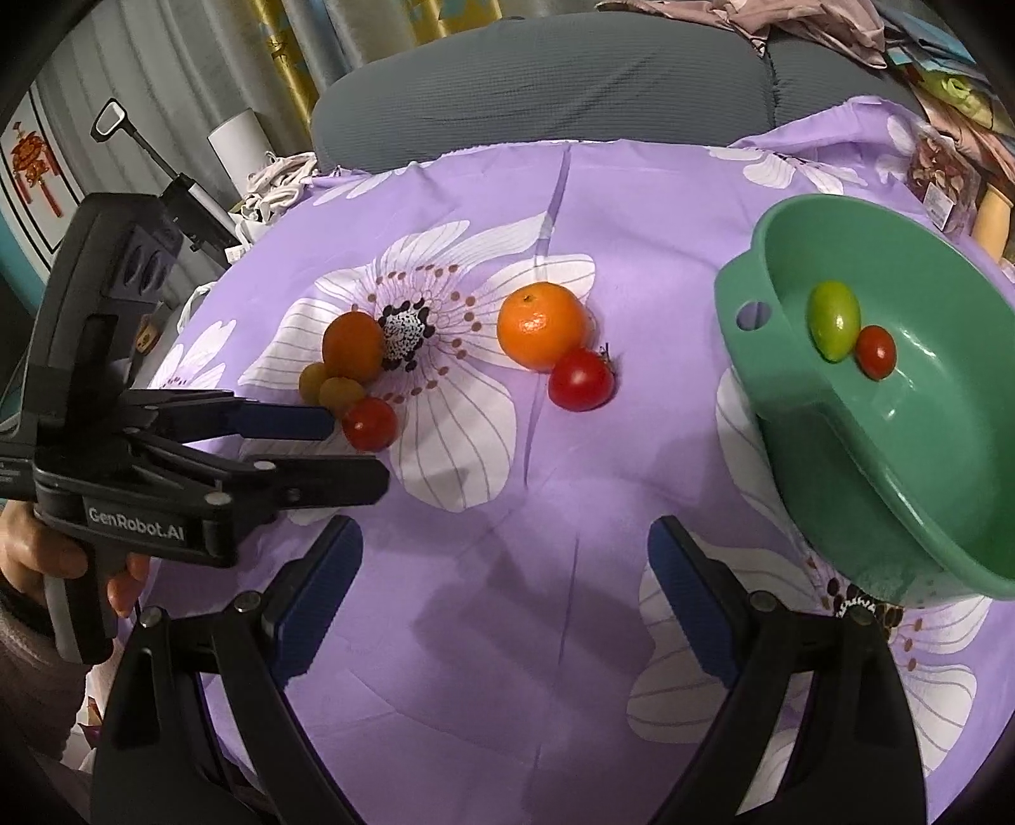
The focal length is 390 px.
Relative to the camera, the purple flowered cloth sits at a depth of 119 millimetres.
The width of the cherry tomato at (583,382) is 31 millimetres.
The direct distance between the cherry tomato at (583,382) and the green fruit at (833,308) works out to 147 millimetres.
From the viewpoint of this photo, the cherry tomato at (583,382) is 172 millimetres away.
